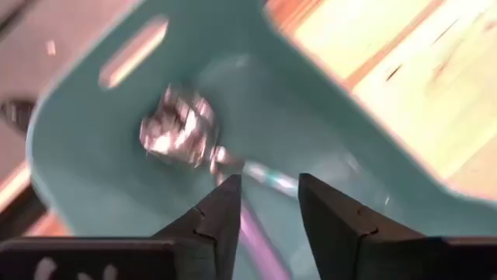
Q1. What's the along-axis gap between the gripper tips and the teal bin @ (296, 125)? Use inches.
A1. 3.1in

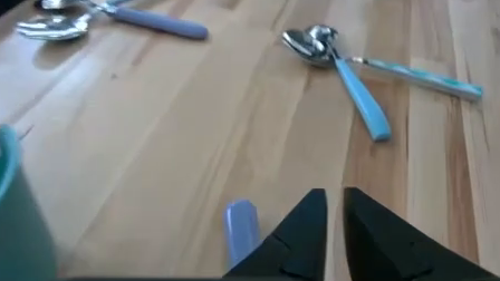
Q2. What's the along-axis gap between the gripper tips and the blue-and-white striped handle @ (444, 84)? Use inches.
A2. 8.5in

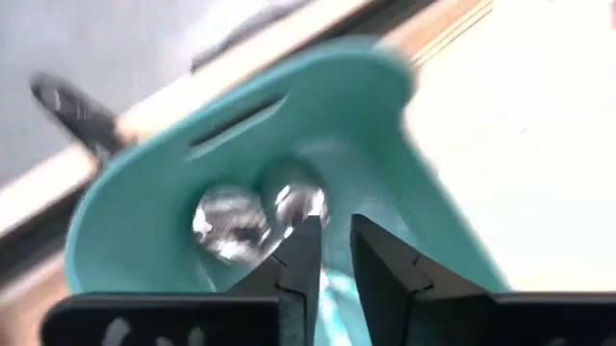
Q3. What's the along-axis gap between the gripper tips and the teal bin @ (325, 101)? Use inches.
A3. 2.0in

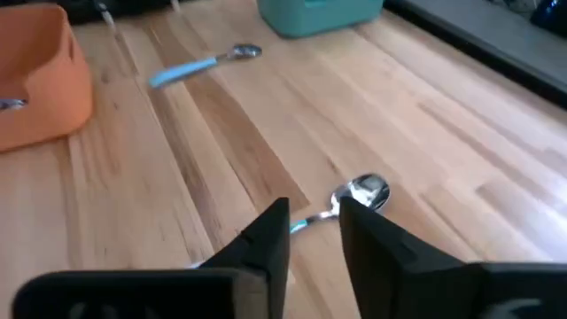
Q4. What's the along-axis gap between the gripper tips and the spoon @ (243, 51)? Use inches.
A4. 12.8in

